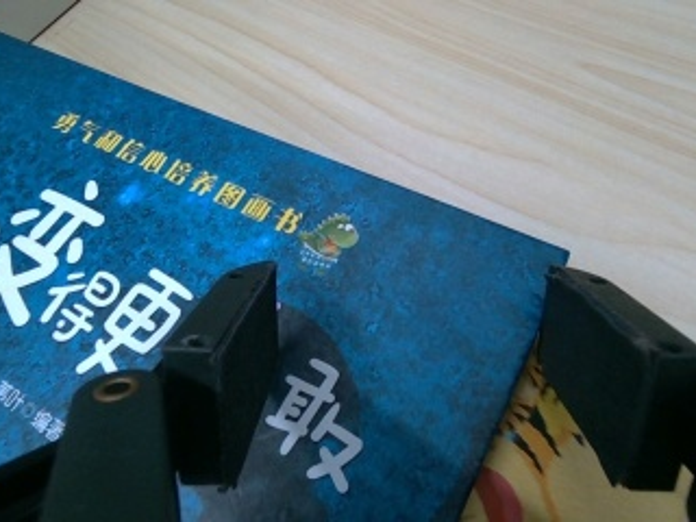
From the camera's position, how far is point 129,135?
0.484ft

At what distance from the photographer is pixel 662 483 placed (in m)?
0.066

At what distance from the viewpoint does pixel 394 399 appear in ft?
0.303

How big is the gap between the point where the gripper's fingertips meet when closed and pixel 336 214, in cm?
2.6

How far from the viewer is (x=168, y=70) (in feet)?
0.693

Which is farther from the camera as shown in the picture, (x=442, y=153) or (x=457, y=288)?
(x=442, y=153)

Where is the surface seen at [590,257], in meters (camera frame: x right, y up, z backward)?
(0.075, 0.001, -0.144)

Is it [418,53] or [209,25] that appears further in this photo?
[209,25]

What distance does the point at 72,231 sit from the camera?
4.88 inches

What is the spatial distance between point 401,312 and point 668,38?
16.3 cm

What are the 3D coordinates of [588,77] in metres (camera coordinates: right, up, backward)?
(0.090, 0.069, -0.173)

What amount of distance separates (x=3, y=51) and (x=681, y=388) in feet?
0.740

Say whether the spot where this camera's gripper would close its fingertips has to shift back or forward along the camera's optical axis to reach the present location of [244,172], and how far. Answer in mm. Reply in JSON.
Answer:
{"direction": "forward", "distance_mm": 22}

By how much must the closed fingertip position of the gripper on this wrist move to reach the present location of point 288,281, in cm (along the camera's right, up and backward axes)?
(-2.6, 0.2, 0.4)

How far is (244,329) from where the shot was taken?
0.246ft

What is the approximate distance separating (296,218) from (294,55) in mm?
112

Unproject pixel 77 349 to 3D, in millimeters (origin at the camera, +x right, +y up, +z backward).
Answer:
(-58, -19, -103)

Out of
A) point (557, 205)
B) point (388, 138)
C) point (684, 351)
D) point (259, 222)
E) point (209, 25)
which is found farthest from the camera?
point (209, 25)

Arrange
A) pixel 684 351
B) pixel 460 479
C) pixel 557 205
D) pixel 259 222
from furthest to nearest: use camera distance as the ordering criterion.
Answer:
pixel 557 205, pixel 259 222, pixel 460 479, pixel 684 351

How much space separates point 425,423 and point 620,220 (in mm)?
103

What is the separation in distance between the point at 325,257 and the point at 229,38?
0.494 ft

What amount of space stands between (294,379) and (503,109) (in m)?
0.130

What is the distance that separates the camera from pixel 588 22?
0.602 feet

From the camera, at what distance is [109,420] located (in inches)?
2.23

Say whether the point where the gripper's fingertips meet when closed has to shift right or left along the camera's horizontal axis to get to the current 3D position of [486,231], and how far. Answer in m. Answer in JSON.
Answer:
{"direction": "right", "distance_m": 0.021}

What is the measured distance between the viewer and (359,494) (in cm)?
8.5
